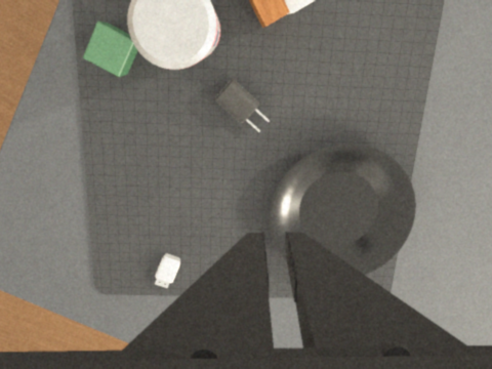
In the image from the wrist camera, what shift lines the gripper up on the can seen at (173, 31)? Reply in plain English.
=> About 0.052 m left and 0.066 m up.
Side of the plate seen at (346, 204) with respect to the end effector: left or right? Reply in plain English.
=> I'd say right.
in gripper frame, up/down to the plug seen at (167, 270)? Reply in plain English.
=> 0.170 m down in the wrist view.
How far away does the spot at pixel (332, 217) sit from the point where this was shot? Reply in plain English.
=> Around 0.435 m.
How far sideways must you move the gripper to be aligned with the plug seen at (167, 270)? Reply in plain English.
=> That's 0.092 m left.
